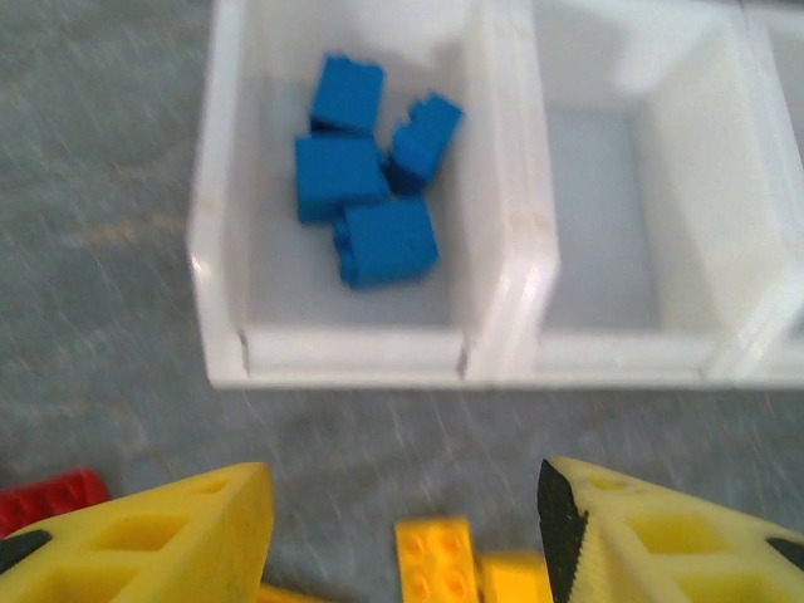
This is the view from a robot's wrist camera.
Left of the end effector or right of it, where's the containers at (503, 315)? Right
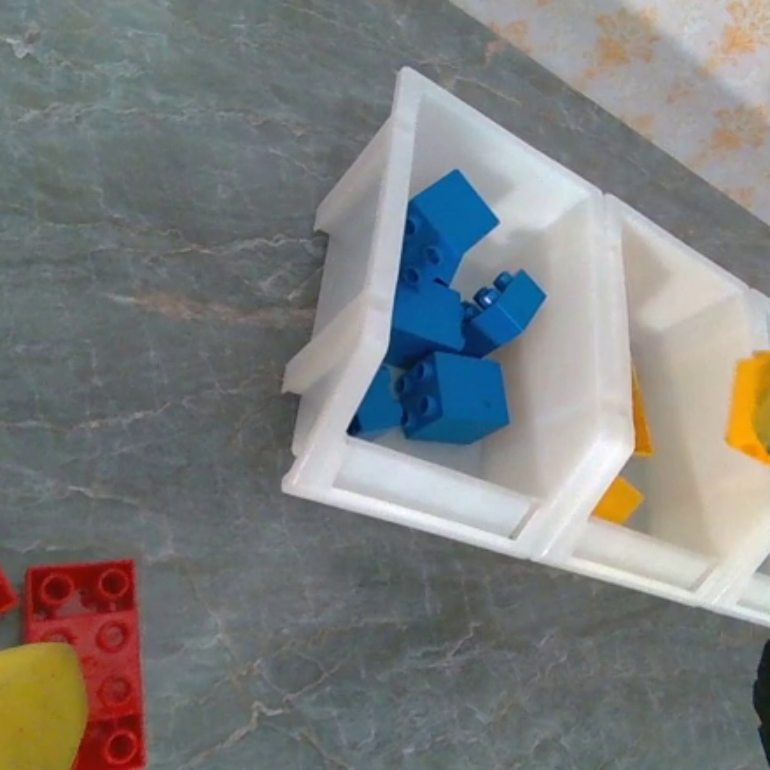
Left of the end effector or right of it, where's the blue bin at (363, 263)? Left
